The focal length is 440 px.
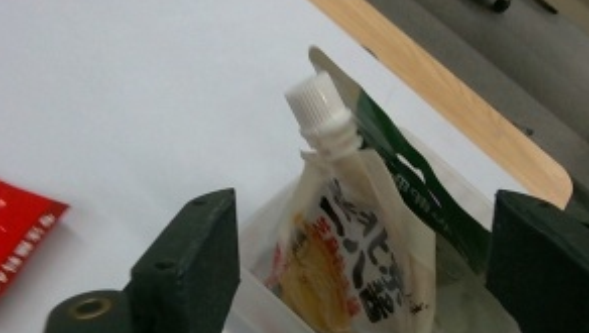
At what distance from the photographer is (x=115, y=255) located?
10.28 inches

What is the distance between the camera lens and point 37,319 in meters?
0.23

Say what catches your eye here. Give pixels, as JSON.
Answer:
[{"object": "spouted pouch", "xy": [354, 253]}, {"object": "green packet", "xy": [414, 182]}]

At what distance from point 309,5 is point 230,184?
0.22 metres

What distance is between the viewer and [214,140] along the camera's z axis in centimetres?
32.2

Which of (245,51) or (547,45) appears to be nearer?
(245,51)

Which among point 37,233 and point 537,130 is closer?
point 37,233

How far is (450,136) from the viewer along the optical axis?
388 millimetres

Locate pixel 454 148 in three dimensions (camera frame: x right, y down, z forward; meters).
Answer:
(0.143, -0.016, 0.382)

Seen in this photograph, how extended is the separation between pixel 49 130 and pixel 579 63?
6.360 ft

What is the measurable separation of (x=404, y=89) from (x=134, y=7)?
0.24 metres

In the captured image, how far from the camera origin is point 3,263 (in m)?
0.23

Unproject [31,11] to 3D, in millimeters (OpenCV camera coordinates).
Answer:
(-193, -114, 342)

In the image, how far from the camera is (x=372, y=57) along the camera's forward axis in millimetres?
417

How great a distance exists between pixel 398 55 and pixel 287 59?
14.0 cm

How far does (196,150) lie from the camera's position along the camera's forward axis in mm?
314

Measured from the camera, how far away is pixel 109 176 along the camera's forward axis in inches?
11.30

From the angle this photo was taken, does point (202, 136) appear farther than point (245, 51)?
No
